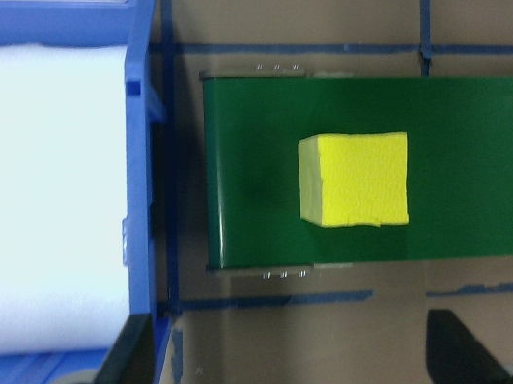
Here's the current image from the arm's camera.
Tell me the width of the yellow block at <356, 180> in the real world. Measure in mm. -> 77 mm.
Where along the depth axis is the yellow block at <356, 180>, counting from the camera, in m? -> 0.300 m.
